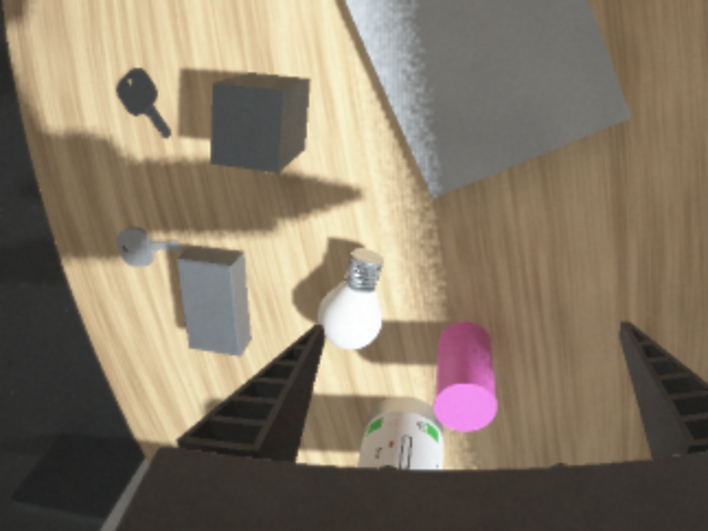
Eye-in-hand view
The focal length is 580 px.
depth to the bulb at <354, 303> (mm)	290
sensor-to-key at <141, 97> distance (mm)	294
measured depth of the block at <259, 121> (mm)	243
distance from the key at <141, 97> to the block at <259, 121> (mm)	95
